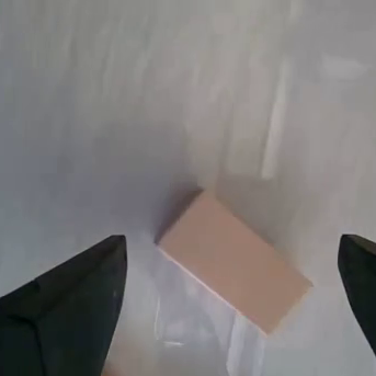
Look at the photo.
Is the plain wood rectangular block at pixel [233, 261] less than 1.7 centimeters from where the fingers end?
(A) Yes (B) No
(B)
